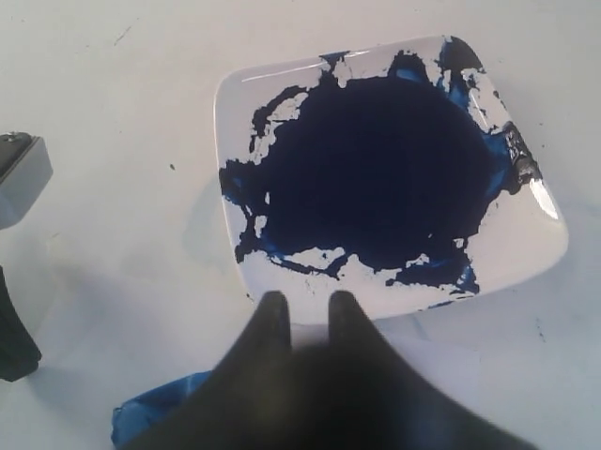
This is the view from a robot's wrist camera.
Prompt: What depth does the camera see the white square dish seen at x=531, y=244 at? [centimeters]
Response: 32.7 cm

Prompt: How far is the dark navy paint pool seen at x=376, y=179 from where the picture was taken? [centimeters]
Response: 37.3 cm

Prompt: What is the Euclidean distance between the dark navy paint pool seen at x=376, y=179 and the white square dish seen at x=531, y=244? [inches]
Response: 4.7 in

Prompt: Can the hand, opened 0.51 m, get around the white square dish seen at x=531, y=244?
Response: yep

